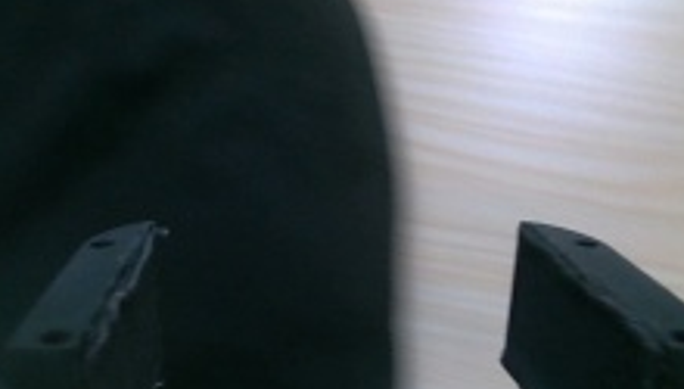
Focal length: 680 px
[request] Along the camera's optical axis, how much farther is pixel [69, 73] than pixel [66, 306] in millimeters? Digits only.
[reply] 150
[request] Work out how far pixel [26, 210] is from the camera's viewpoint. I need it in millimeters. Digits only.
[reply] 194
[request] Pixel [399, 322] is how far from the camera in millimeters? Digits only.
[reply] 184
